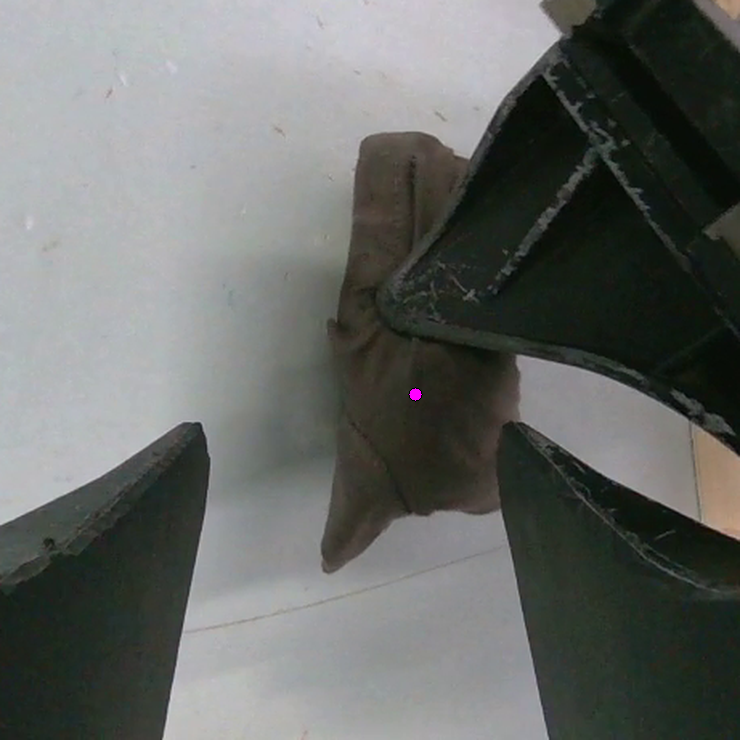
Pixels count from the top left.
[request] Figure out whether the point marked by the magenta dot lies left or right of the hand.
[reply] Right
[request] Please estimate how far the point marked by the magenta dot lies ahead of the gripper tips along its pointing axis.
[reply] 0.020 metres
